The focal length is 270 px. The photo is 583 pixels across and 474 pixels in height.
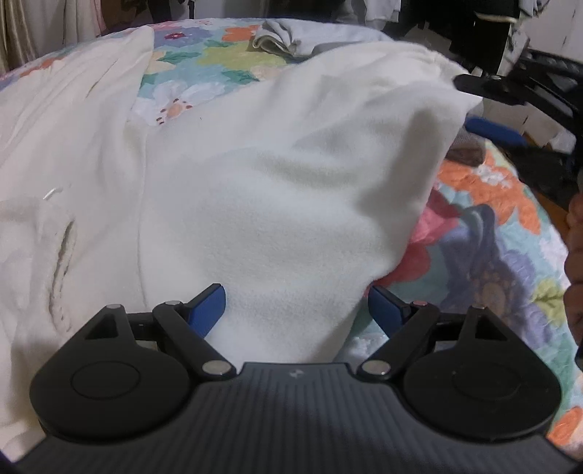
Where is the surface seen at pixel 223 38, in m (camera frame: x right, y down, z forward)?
(-0.137, -0.363, 0.424)

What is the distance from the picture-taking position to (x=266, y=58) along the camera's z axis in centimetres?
35.5

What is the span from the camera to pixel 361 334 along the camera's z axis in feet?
0.48

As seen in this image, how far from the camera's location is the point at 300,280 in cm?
15.2

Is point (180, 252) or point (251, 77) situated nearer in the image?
point (180, 252)

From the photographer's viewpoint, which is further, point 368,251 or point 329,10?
point 329,10

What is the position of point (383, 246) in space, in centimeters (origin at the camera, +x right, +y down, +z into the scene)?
(5.5, 1.3, 16.2)

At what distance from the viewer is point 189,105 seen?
0.840 ft

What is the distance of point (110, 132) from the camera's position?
18.5cm

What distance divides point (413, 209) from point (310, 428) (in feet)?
0.52

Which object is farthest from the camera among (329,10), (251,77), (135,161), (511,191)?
(329,10)

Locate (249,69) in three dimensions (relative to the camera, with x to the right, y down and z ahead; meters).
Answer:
(-0.062, -0.213, 0.325)

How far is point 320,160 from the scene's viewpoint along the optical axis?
19.1 cm

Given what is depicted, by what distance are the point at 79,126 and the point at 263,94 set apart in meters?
0.19

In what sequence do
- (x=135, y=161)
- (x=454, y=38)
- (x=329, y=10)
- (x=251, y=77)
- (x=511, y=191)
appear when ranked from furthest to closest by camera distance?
1. (x=454, y=38)
2. (x=329, y=10)
3. (x=251, y=77)
4. (x=511, y=191)
5. (x=135, y=161)

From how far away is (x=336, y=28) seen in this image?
402 millimetres

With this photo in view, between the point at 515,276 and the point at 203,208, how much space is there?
0.842 ft

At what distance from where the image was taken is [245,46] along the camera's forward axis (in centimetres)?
39.3

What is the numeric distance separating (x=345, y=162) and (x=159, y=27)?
2.086 ft

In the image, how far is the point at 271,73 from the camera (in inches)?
12.61

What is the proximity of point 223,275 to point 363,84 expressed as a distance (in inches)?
8.79

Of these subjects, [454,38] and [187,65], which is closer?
[187,65]

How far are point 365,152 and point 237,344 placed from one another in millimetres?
154
